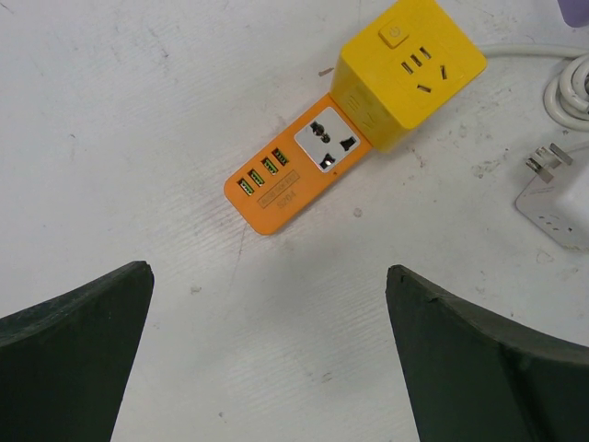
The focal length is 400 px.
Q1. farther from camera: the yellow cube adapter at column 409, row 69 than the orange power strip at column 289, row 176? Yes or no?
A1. No

